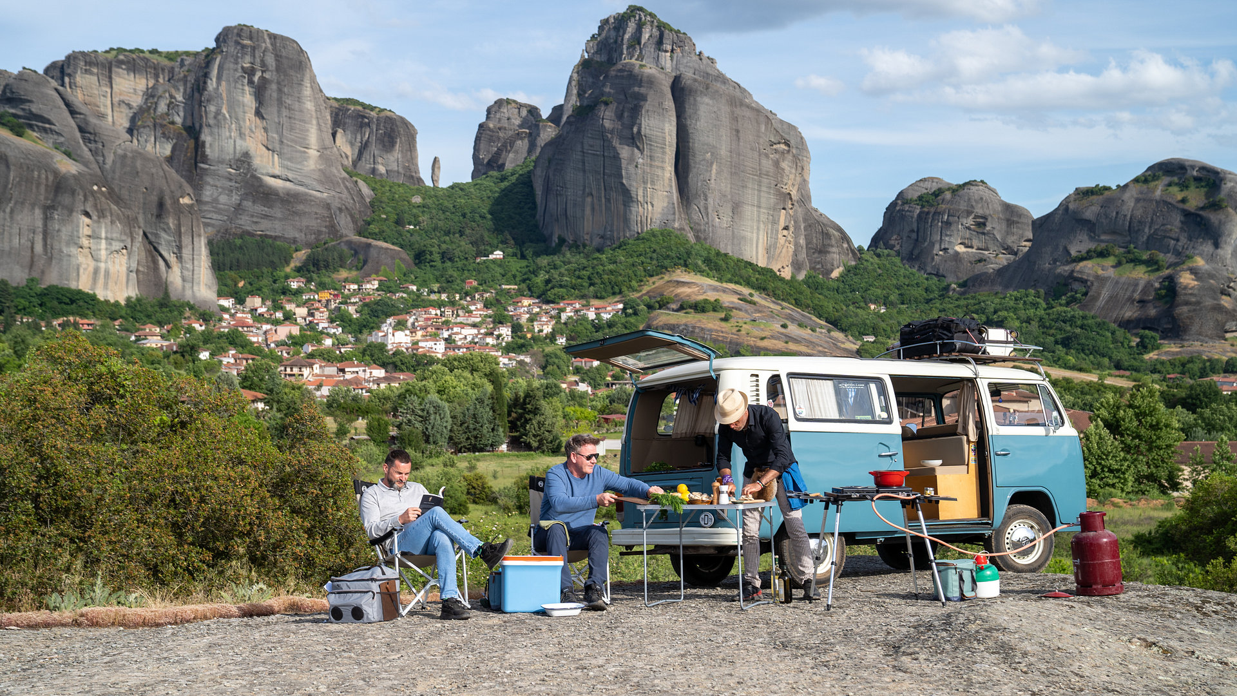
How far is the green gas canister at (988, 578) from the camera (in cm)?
777.7
